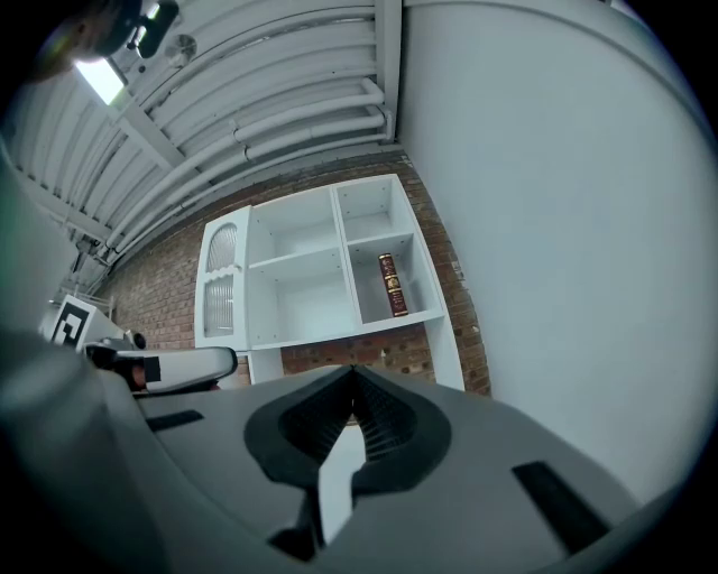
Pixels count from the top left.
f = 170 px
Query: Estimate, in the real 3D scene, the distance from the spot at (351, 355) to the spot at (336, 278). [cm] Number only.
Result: 38.6
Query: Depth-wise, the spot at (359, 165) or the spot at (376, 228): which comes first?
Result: spot at (376, 228)
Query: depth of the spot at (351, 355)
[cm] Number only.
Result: 78.3
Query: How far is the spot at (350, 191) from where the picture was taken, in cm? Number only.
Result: 72.3
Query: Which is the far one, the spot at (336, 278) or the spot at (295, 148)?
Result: spot at (295, 148)
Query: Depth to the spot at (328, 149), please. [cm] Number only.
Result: 117.3
